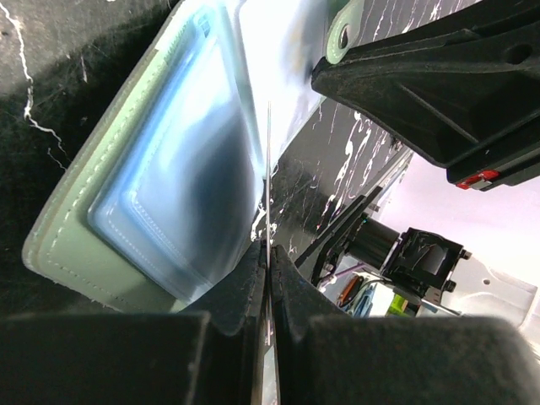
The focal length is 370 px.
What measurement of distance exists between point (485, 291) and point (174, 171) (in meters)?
0.436

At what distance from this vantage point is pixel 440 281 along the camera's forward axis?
0.431 m

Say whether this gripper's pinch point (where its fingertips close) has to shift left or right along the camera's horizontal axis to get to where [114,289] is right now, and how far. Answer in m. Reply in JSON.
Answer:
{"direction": "left", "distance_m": 0.039}

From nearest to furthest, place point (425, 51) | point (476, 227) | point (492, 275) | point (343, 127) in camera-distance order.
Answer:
point (425, 51) → point (343, 127) → point (492, 275) → point (476, 227)

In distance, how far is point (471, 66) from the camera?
0.138m

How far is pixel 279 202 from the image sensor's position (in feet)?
0.788

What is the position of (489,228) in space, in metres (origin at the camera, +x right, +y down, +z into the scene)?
(0.424, 0.050, 0.692)

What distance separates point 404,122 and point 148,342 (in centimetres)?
17.7

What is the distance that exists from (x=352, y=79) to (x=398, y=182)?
2.100 ft

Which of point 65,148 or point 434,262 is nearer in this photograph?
point 65,148

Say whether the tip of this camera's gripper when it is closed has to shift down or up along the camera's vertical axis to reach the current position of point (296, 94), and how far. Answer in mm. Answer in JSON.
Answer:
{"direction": "up", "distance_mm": 70}

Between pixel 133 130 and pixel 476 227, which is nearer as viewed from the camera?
pixel 133 130

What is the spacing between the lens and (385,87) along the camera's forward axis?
6.47 inches

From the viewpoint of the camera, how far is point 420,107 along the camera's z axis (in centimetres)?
17.1

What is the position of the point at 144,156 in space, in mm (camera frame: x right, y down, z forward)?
(-29, -11, 86)

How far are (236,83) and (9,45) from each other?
0.067 metres

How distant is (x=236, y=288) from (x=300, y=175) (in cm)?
16.4

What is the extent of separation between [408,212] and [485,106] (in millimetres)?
656

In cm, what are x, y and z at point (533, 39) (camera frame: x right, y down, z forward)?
(9.4, -5.8, 12.8)

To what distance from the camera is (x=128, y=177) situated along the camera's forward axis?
83mm

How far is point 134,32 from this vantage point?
0.094 metres

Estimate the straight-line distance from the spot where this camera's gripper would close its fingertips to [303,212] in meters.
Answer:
0.151

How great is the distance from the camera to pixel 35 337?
33mm

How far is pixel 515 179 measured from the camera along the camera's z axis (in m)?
0.168

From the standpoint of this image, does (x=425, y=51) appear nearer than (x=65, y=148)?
No

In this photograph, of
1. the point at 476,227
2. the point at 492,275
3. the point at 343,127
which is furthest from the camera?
the point at 476,227

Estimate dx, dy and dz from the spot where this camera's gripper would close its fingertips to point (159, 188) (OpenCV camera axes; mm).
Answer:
(-28, -23, -52)
